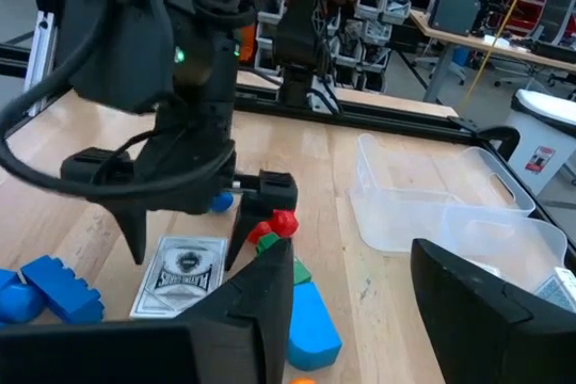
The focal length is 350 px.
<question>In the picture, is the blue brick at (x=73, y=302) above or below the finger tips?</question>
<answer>below</answer>
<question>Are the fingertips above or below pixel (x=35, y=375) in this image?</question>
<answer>above</answer>
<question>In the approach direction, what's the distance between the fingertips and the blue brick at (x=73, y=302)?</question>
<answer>11.5 centimeters</answer>
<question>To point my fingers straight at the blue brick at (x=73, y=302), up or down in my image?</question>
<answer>down</answer>
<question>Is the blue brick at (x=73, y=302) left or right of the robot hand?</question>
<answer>left</answer>
